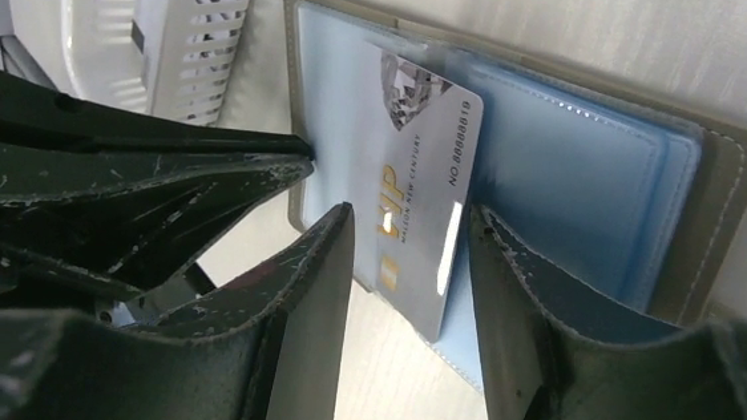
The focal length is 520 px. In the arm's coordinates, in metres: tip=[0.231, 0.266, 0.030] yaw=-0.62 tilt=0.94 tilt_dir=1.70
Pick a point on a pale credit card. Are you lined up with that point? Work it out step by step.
Pale credit card: pixel (415, 142)
Spot straight below the gripper: (426, 209)
Error right in the image ~ -0.004 m
Error up in the image ~ 0.019 m
Image right, in the arm's axes = (cos(yaw), sin(yaw)) = (cos(-0.62), sin(-0.62)) = (0.814, -0.581)
Image up, in the arm's axes = (-sin(yaw), cos(yaw)) = (0.581, 0.814)
Move = error right * image right + error up * image up = -0.004 * (0.814, -0.581) + 0.019 * (0.581, 0.814) = (0.008, 0.018) m
Target = tip + move = (0.231, 0.266) + (0.008, 0.018) = (0.239, 0.284) m
Distance to move = sqrt(0.008**2 + 0.018**2) = 0.01970 m
Lined up (within 0.02 m)? 0.01970 < 0.02, so yes
